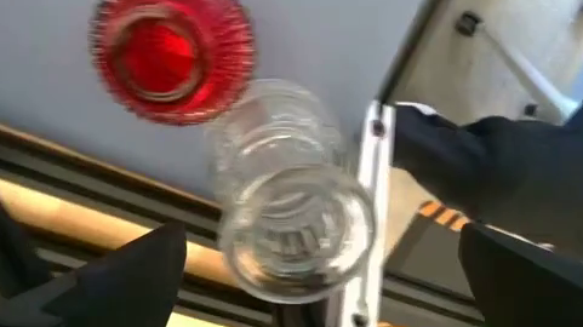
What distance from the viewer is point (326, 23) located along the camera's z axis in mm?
230

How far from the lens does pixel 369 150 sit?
9.47 inches

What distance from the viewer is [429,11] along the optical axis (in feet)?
0.782

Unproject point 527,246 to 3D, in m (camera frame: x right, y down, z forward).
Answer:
(0.052, 0.018, 0.087)

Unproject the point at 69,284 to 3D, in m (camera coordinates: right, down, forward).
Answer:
(-0.039, 0.021, 0.067)

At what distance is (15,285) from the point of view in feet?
0.464

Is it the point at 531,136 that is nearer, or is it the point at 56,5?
the point at 56,5

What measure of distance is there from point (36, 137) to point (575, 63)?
1375 mm

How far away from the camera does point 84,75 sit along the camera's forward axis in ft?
0.713

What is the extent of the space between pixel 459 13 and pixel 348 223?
1.099 meters

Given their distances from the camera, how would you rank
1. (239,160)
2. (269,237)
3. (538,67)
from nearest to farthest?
(269,237) < (239,160) < (538,67)

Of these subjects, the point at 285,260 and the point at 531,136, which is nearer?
the point at 285,260

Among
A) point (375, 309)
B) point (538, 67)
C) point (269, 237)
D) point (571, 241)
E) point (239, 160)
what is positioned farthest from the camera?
point (538, 67)

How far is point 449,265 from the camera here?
50.12 inches

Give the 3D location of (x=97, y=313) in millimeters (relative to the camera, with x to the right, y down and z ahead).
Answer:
(-33, 25, 65)

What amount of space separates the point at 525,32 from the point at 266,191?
1.242 meters

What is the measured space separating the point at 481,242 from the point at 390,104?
17.0 cm

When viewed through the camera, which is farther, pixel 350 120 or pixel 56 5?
pixel 350 120

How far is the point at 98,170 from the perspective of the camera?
0.766 feet

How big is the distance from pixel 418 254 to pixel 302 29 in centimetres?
117.4

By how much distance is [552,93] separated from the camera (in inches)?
41.03

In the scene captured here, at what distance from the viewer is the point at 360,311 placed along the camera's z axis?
0.197m

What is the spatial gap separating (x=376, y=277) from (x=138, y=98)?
0.496 feet
